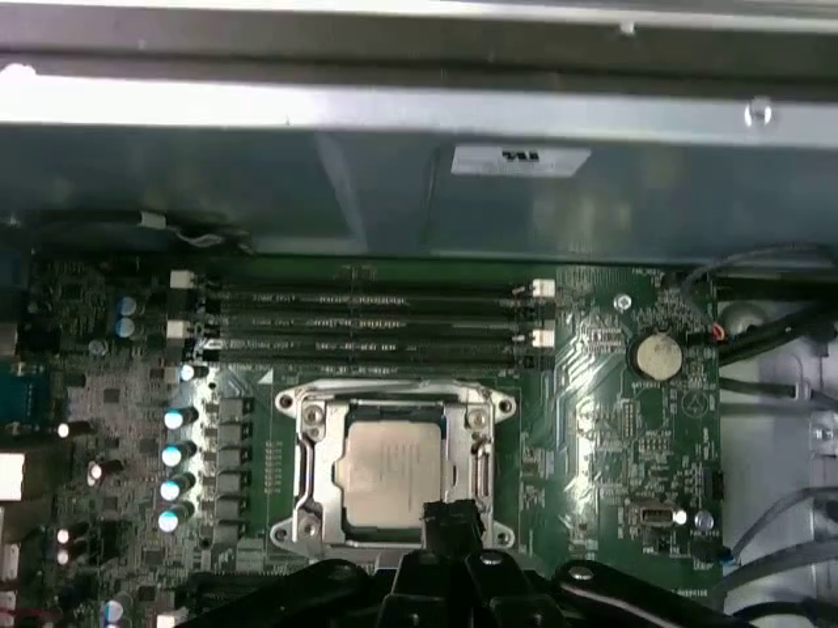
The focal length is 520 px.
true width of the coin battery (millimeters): 21
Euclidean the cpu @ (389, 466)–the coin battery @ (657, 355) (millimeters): 124
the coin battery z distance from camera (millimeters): 223
